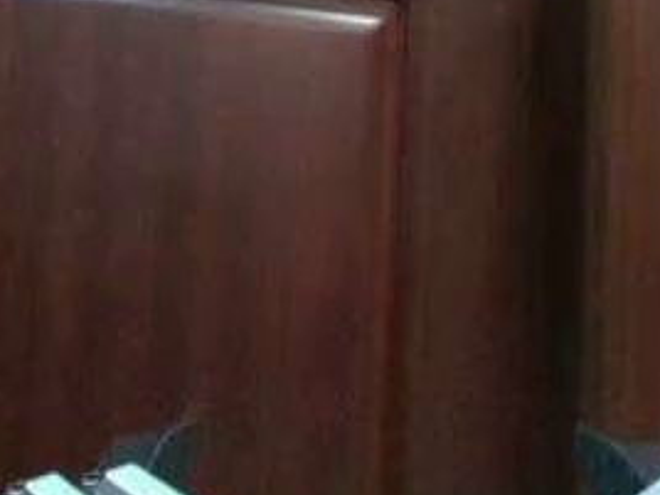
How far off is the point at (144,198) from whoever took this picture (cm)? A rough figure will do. Around 68cm.
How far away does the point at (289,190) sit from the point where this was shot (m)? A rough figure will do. Around 0.69m.
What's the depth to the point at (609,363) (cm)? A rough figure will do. Around 60cm.
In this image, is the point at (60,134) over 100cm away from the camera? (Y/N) N.
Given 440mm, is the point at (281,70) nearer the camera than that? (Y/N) N.
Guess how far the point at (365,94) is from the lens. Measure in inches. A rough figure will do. Around 28in.
